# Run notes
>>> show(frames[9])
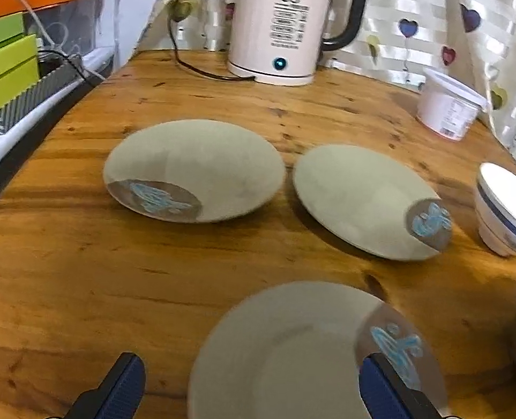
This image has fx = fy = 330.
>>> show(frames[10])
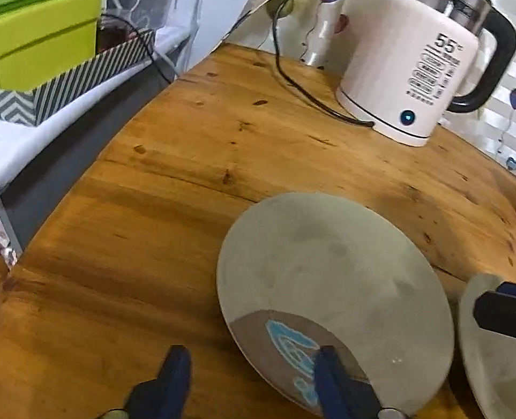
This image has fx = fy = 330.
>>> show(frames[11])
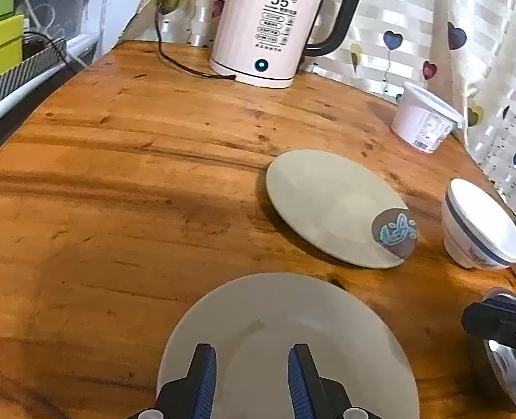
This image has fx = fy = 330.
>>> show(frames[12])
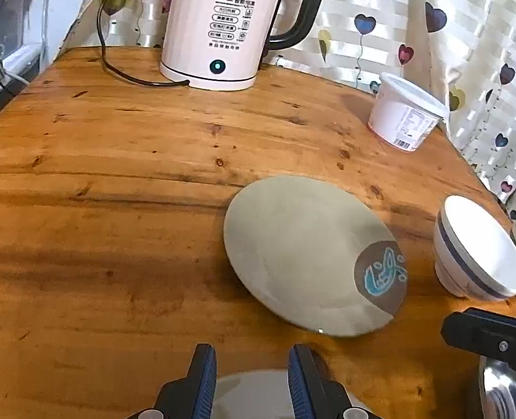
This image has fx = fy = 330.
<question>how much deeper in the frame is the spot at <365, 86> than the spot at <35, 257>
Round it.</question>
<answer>0.50 metres</answer>
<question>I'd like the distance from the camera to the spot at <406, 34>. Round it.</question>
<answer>0.59 metres</answer>
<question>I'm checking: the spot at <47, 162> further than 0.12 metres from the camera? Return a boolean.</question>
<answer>True</answer>
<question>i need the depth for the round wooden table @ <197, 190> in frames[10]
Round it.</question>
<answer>0.22 metres</answer>
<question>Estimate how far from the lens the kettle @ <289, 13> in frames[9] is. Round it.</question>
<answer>0.42 metres</answer>
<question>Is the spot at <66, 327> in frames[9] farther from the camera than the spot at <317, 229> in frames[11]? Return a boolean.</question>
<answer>False</answer>
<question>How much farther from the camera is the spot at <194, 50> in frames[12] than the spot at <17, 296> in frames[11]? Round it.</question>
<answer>0.23 metres</answer>
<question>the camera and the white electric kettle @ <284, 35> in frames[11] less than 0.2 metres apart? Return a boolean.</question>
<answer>False</answer>
